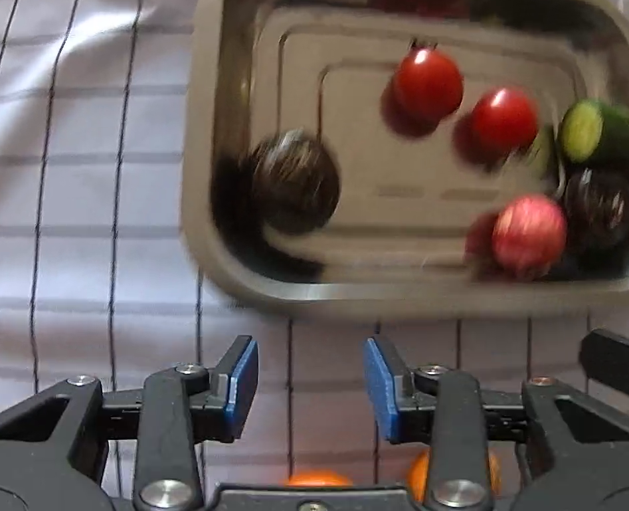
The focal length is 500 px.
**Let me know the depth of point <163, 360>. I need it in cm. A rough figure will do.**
22cm

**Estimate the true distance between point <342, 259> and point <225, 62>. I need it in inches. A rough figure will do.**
4in

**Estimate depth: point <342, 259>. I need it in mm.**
232mm

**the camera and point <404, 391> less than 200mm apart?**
Yes

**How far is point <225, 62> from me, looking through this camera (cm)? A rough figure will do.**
21cm

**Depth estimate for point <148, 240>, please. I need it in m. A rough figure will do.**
0.22m

